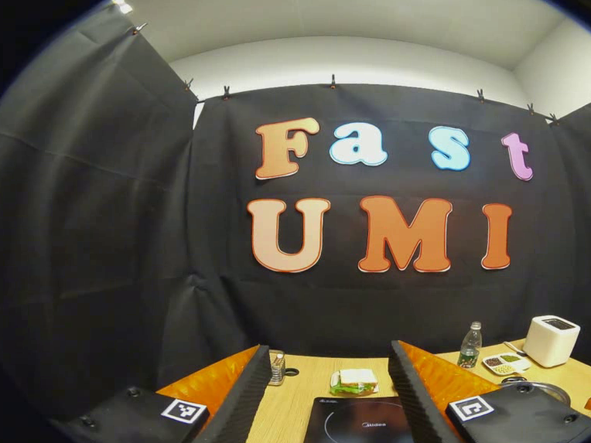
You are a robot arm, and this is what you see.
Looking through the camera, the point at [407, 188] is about 32.9in away.
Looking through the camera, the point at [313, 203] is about 35.7in away.
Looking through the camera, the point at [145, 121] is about 28.6in away.
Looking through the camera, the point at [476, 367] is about 19.7in away.
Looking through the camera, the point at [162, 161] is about 32.7in away.
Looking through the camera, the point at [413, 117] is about 34.5in away.
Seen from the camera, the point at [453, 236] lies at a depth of 29.4in.
